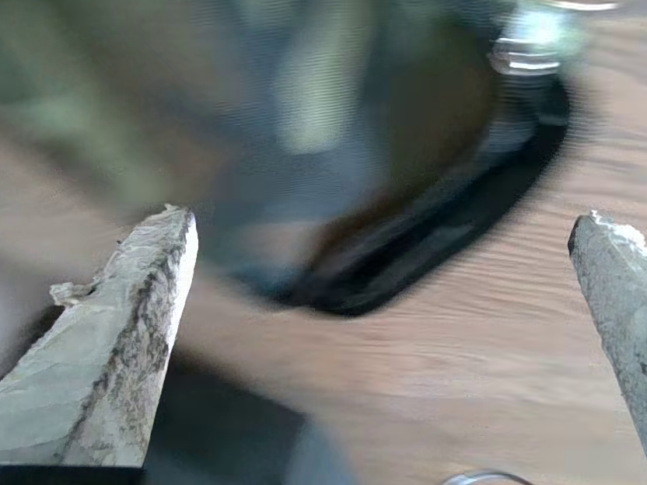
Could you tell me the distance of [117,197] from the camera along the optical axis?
0.505 meters

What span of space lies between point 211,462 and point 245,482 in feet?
0.118

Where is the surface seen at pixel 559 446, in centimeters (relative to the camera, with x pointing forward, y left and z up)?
(56.4, -27.5, -23.8)

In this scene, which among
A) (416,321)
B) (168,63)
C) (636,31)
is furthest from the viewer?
(416,321)

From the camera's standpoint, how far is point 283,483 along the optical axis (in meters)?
0.470

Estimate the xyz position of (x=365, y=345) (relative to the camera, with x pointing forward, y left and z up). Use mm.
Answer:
(540, -46, -112)

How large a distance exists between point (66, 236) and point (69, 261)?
3.7 centimetres

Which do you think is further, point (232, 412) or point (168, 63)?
point (232, 412)

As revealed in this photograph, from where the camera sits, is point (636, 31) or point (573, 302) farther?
point (573, 302)

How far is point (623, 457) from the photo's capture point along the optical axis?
1.796ft

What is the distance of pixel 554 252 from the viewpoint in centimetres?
41.5

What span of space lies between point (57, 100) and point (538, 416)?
1.899ft

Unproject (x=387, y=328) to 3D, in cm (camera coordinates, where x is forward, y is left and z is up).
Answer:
(51.7, -6.7, -8.9)

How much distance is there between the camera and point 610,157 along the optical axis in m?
0.359

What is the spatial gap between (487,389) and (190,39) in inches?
17.49

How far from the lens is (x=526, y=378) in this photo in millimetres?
511

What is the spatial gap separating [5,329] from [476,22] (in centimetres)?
70.4

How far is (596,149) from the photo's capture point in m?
0.358

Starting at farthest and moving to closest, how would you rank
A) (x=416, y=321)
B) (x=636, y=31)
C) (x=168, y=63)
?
(x=416, y=321), (x=168, y=63), (x=636, y=31)

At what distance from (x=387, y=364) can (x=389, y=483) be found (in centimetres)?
25.7

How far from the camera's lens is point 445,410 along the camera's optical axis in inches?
22.56

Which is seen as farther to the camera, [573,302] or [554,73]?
[573,302]

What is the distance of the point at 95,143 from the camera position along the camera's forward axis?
47.3 centimetres
